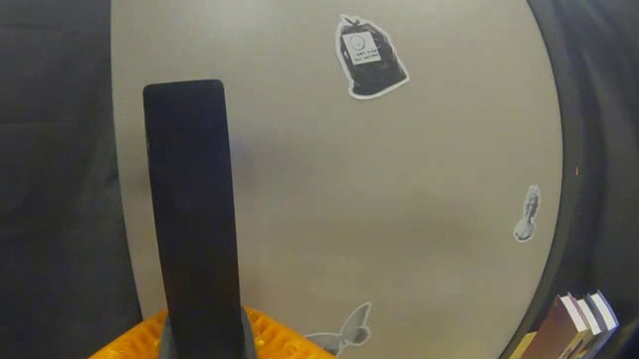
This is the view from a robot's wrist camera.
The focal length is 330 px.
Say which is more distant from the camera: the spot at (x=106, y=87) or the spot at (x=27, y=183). The spot at (x=106, y=87)
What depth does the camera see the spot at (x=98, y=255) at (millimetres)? Roughly 870 millimeters
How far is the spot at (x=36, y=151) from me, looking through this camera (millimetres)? Roughly 704 millimeters
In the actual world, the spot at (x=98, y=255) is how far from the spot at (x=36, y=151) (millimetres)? Roughly 450 millimeters
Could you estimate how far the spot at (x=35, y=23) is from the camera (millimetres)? Roughly 652 millimeters
